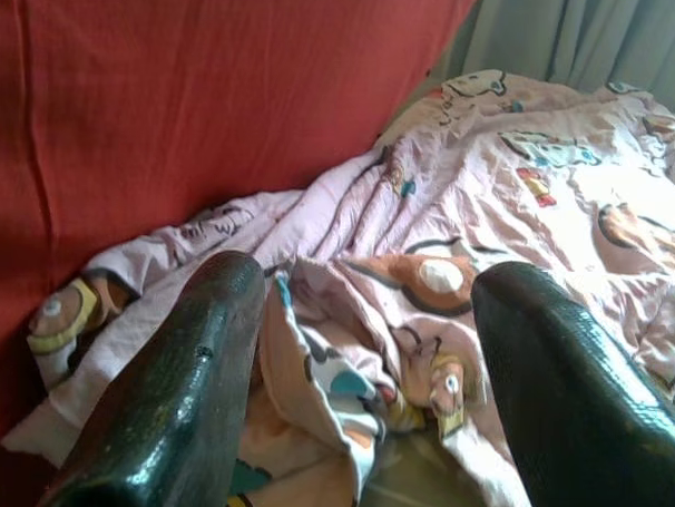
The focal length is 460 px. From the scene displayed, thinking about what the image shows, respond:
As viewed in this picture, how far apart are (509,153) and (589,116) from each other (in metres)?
0.329

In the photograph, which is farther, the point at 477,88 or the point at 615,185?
the point at 477,88

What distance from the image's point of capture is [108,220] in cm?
35.4

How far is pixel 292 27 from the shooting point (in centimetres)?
37.2

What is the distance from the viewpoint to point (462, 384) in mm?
357

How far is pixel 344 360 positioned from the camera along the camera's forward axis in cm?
34.1

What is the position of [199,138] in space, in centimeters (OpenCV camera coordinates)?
(-12.0, -10.0, 38.6)

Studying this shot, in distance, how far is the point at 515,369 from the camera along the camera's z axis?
83 mm

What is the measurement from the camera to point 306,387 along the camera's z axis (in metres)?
0.316

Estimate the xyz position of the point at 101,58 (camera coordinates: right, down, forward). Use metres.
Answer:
(-0.134, -0.110, 0.250)

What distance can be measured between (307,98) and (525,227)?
385 mm

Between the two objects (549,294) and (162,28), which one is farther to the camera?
(162,28)

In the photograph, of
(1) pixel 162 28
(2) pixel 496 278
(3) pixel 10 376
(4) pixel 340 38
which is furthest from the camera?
(4) pixel 340 38

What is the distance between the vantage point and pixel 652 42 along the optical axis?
4.109 feet

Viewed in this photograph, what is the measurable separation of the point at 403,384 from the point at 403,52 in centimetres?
43.6

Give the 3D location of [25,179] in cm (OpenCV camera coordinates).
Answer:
(-18.4, -4.3, 25.9)

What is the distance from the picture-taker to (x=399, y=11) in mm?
499

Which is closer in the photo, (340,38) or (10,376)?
(10,376)

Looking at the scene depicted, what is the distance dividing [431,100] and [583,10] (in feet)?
1.913

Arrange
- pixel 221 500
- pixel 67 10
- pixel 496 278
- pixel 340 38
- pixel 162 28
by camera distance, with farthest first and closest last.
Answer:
pixel 340 38
pixel 162 28
pixel 67 10
pixel 496 278
pixel 221 500

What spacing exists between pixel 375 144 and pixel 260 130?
40.3cm

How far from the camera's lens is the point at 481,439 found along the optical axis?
350 millimetres

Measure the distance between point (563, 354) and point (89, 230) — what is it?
0.356 metres
